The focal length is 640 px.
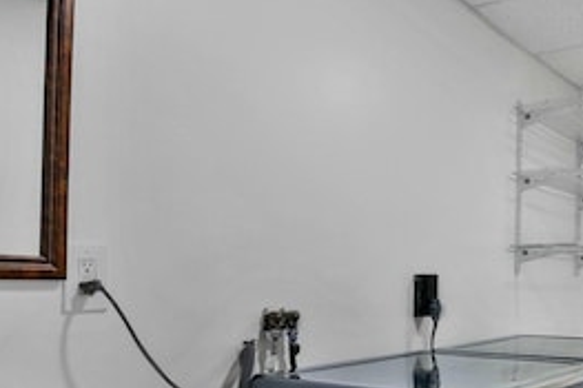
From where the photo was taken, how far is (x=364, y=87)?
219cm

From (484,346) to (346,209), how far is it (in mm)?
868

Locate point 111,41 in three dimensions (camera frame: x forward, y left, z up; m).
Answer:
(1.55, 0.37, 0.32)

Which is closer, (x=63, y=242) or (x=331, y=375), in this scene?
(x=63, y=242)

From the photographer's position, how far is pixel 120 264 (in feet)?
4.91

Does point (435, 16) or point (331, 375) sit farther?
point (435, 16)

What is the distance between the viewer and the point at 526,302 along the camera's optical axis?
3002 mm

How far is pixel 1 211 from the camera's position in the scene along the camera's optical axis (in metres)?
1.34

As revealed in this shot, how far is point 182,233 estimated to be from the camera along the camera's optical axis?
5.30ft

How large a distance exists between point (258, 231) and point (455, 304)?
1.10 meters

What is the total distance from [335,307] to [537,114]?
165 centimetres

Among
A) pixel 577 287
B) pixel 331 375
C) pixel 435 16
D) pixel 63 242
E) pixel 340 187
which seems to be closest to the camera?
pixel 63 242

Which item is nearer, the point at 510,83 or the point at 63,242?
the point at 63,242

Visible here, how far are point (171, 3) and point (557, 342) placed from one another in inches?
75.6

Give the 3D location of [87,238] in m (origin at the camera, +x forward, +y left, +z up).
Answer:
(1.45, 0.41, -0.10)

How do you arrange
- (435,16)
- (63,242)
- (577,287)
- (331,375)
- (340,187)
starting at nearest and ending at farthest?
(63,242) < (331,375) < (340,187) < (435,16) < (577,287)

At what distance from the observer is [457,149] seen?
261 cm

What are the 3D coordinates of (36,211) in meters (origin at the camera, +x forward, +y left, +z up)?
(1.38, 0.48, -0.04)

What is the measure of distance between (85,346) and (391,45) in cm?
146

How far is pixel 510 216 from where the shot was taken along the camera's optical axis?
9.62 ft

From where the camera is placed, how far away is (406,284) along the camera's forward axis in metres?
2.28

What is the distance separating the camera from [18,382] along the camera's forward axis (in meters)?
1.32

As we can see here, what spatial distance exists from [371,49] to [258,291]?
0.96 m
